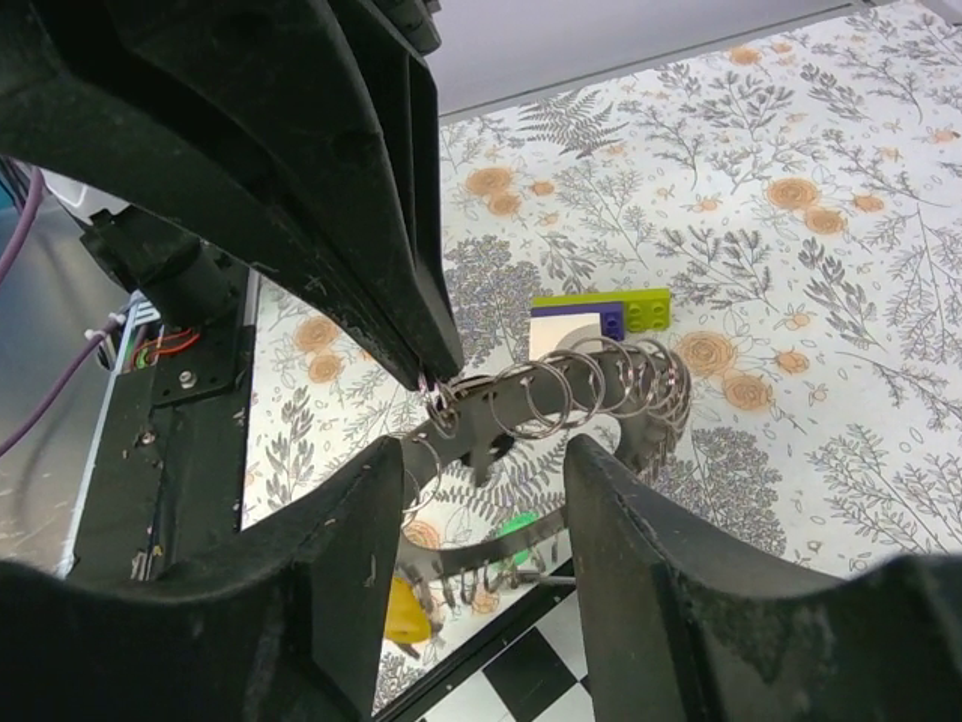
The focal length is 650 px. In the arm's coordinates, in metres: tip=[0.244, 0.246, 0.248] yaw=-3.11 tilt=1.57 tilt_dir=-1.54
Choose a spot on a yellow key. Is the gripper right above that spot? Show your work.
Yellow key: at (406, 615)
Spot straight below the gripper: (578, 700)
Gap right in the picture: about -0.051 m
Gap up in the picture: about 0.002 m
Picture right, in the arm's axes = (cos(yaw), sin(yaw)) = (cos(-3.11), sin(-3.11)) = (-1.000, -0.032)
Picture up, in the arm's axes = (-sin(yaw), cos(yaw)) = (0.032, -1.000)
Move = gap right * picture right + gap up * picture up = -0.051 * (-1.000, -0.032) + 0.002 * (0.032, -1.000) = (0.051, 0.000) m
New position = tip + move = (0.244, 0.246) + (0.051, 0.000) = (0.295, 0.246) m
Length of the move = sqrt(0.051^2 + 0.000^2) = 0.051 m
Lined up (within 0.02 m)? 0.051 >= 0.02, so no
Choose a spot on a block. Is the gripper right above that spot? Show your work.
Block: at (645, 301)
Spot straight below the gripper: (578, 700)
Gap right in the picture: about 0.073 m
Gap up in the picture: about 0.240 m
Picture right, in the arm's axes = (cos(yaw), sin(yaw)) = (cos(-3.11), sin(-3.11)) = (-1.000, -0.032)
Picture up, in the arm's axes = (-sin(yaw), cos(yaw)) = (0.032, -1.000)
Move = gap right * picture right + gap up * picture up = 0.073 * (-1.000, -0.032) + 0.240 * (0.032, -1.000) = (-0.065, -0.242) m
New position = tip + move = (0.244, 0.246) + (-0.065, -0.242) = (0.179, 0.004) m
Length of the move = sqrt((-0.065)^2 + (-0.242)^2) = 0.251 m
Lined up (within 0.02 m)? 0.251 >= 0.02, so no
